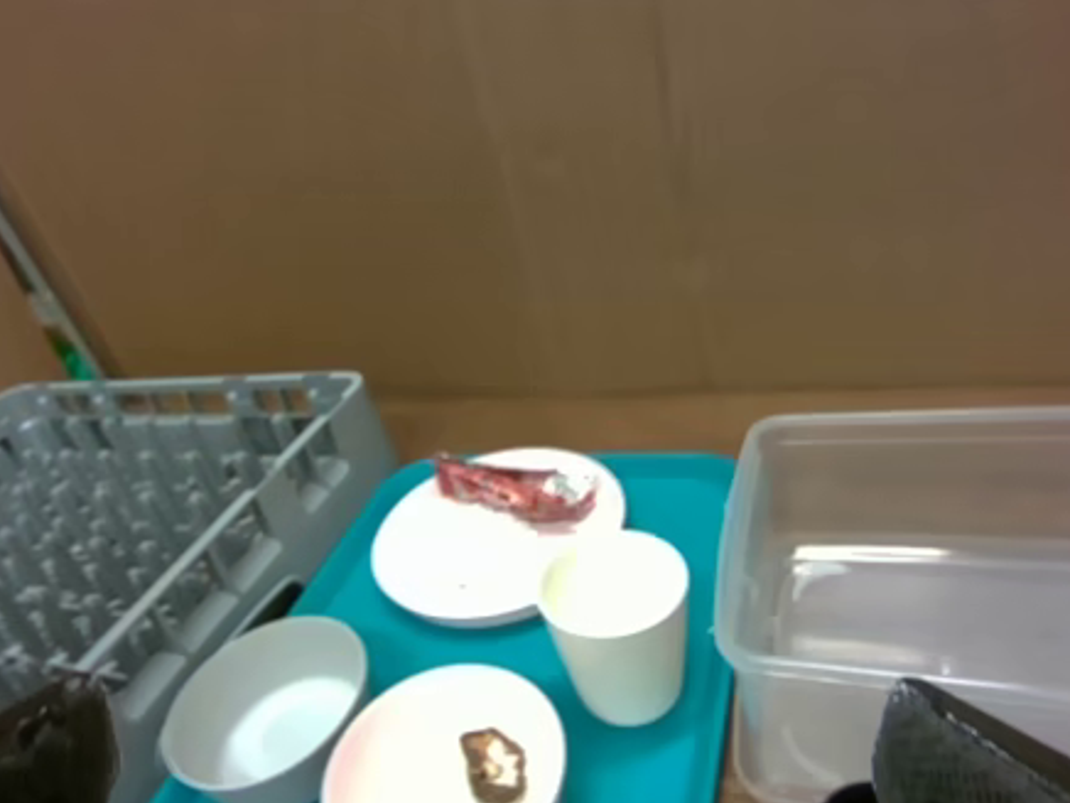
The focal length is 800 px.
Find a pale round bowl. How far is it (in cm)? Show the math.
Pixel: (266, 703)
Opposite edges: (221, 802), (306, 617)
Size in pixels = √((306 - 221)² + (802 - 617)²) = 204 px
Actual size ≈ 12.1 cm
Depth = focal length · actual size / size in pixels = 800 · 12.1 / 204 = 47.5 cm
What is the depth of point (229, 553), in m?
0.534
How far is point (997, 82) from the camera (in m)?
0.501
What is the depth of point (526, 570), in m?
0.550
